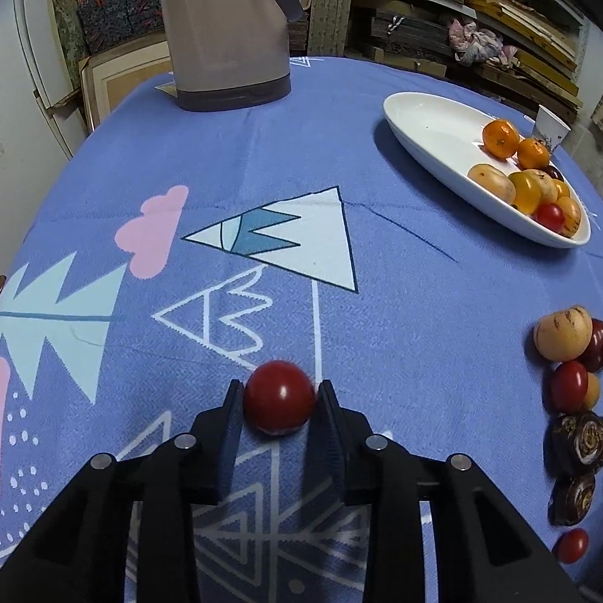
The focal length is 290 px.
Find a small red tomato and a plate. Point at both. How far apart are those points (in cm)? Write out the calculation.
Small red tomato: at (279, 400), depth ≈ 10.5 cm
Plate: at (434, 121), depth ≈ 25.0 cm
Gap across the image ≈ 32.6 cm
Depth gap = 25.0 - 10.5 = 14.5 cm
Total distance = sqrt(gap across the image^2 + depth gap^2) = sqrt(32.6^2 + 14.5^2) = 35.7 cm
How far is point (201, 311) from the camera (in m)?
0.151
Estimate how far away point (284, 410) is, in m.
0.105
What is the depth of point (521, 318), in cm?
14.4
